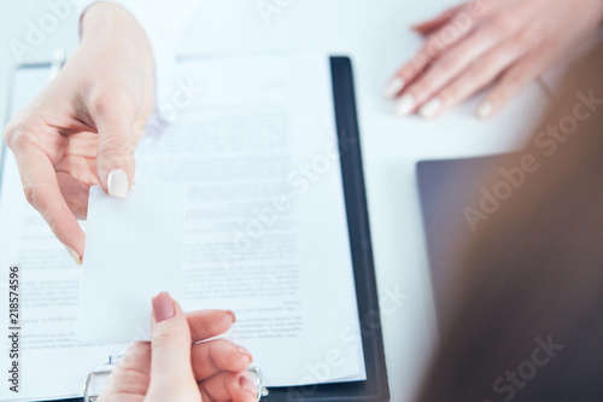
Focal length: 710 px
### What is the longest measurement of the white blank business card at (129, 260)?
86 millimeters

### Longest side of the clipboard clip at (107, 372) — how long?
106 millimeters

### For my lab report, what is the width of the white blank business card at (129, 260)?
52 millimeters

### Camera distance of the clipboard clip at (107, 372)?
423 millimeters

